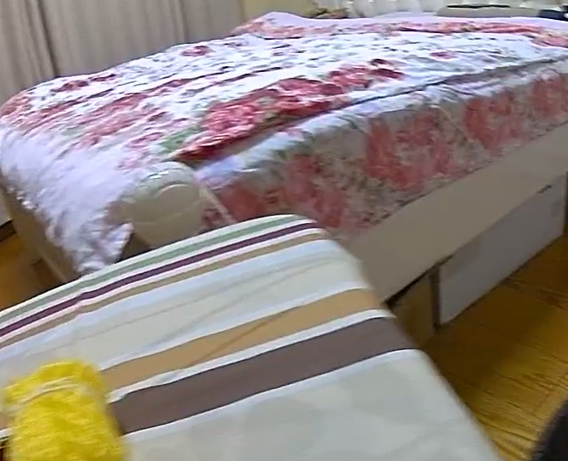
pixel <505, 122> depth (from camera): 1020mm.
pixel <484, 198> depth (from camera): 1063mm.
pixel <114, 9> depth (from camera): 2645mm.
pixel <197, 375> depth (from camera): 251mm.
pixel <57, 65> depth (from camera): 2533mm.
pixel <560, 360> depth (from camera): 1000mm.
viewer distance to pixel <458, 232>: 1028mm.
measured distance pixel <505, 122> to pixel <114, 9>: 2435mm.
